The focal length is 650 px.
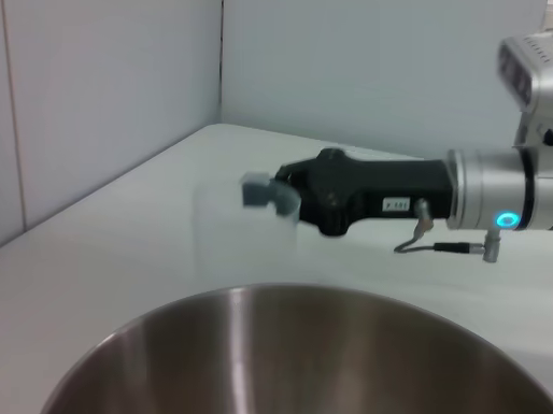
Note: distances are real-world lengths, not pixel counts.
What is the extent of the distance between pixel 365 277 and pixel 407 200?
0.433 ft

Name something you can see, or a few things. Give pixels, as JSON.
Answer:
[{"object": "translucent grain cup", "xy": [228, 240]}]

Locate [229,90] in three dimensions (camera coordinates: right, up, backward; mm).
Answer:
(-66, 163, -917)

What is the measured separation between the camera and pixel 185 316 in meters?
0.348

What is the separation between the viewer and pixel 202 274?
54.3 centimetres

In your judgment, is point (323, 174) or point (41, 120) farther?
point (41, 120)

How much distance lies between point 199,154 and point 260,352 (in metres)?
0.463

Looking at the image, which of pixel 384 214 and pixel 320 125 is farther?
pixel 320 125

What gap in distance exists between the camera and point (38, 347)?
0.446 metres

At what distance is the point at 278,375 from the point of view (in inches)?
14.54

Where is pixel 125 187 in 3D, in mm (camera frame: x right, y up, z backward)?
(-160, 21, -694)

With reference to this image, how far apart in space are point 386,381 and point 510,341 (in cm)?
17.1

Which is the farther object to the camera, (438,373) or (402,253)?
(402,253)

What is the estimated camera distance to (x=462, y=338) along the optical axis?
1.092 feet

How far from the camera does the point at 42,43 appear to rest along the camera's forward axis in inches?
22.16

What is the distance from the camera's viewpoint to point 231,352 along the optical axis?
36.2 centimetres

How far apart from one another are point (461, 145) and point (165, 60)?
377 millimetres

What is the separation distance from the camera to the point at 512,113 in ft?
2.582
